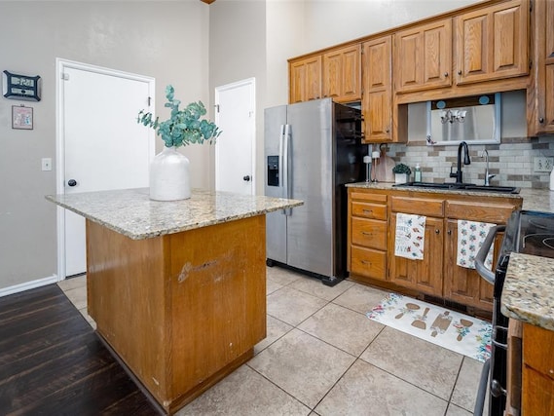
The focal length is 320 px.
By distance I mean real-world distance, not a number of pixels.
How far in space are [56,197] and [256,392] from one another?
1601mm

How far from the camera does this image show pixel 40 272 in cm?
300

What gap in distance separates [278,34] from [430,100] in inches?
73.7

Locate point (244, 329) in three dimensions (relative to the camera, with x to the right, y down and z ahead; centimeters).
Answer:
(-18, 67, 175)

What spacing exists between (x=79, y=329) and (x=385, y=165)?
122 inches

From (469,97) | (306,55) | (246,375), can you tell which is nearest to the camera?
(246,375)

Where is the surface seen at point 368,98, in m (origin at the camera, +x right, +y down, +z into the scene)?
(0.90, -1.07, 3.10)

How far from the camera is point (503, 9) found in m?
2.35

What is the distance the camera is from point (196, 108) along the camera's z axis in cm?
180

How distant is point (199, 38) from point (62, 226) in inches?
111

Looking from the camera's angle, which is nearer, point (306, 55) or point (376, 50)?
point (376, 50)

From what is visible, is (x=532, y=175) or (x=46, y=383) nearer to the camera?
(x=46, y=383)

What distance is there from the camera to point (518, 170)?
8.59 ft

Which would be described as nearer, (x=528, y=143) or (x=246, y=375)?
(x=246, y=375)

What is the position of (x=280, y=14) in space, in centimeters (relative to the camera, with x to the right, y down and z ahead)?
(4, -224, 366)

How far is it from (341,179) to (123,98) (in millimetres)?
2498

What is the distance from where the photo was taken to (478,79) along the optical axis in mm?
2479

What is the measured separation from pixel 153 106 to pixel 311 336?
10.1ft

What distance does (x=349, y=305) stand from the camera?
259 centimetres

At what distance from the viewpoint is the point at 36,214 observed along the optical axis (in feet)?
9.70

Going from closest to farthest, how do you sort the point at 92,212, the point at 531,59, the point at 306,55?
the point at 92,212 → the point at 531,59 → the point at 306,55

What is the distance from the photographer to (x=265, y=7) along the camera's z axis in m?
3.51

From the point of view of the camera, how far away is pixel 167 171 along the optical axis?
182 cm
